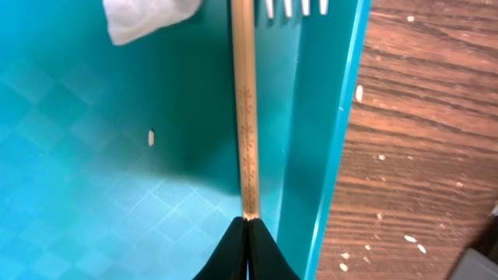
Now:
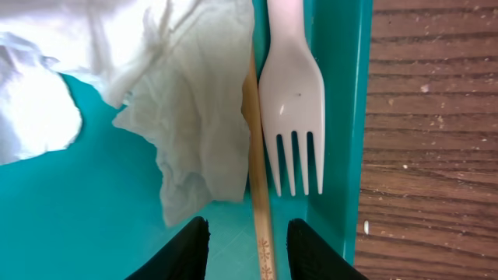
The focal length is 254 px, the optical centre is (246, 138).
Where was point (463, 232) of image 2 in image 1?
[451, 105]
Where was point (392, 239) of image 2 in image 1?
[383, 110]
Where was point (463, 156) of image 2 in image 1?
[472, 11]
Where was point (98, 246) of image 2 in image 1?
[20, 100]
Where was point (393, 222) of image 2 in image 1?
[386, 90]
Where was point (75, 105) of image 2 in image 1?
out of view
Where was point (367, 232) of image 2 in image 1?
[359, 100]
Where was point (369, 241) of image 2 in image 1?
[360, 111]
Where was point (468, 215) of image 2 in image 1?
[460, 85]
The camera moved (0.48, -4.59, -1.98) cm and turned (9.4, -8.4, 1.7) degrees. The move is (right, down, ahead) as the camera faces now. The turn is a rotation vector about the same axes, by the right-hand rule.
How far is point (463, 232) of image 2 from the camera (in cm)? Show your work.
Match in image 1: (451, 105)
Lens distortion: small
With the camera's turn undone = (451, 105) rotated by (-9.4, 8.4, -1.7) degrees = (518, 138)
Shift in y = 138 − 232 = -94 px
Pixels from centre = 138 − 138 = 0 px
Depth = (focal length × move down − pixels from centre × move ahead) / shift = (254 × (-4.59) − 0 × (-1.98)) / (-94) = (-1165.86 − 0) / (-94) = -1165.86 / (-94) = 12.4 cm
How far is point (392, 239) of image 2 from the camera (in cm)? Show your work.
Match in image 1: (383, 110)
Lens distortion: small
With the camera's turn undone = (383, 110) rotated by (-9.4, 8.4, -1.7) degrees = (434, 146)
Shift in y = 146 − 239 = -93 px
Pixels from centre = 146 − 138 = 8 px
Depth = (focal length × move down − pixels from centre × move ahead) / shift = (254 × (-4.59) − 8 × (-1.98)) / (-93) = (-1165.86 − (-15.84)) / (-93) = -1150.02 / (-93) = 12.4 cm
